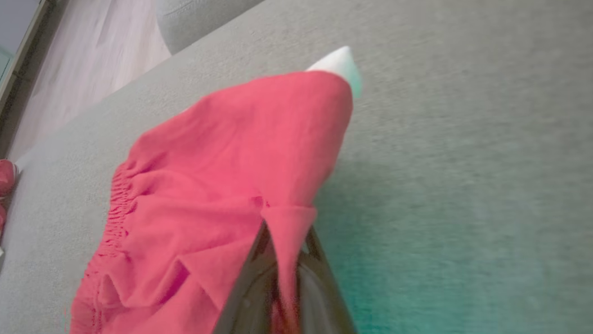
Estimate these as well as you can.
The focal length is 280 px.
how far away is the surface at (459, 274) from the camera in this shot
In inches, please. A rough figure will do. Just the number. 5
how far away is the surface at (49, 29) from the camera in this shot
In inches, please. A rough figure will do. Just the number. 87
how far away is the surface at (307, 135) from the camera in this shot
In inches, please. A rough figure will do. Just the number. 4
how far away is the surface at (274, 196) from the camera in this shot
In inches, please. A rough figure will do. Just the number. 3
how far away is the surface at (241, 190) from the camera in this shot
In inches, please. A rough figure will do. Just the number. 5
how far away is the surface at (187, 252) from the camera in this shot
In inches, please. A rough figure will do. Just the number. 4
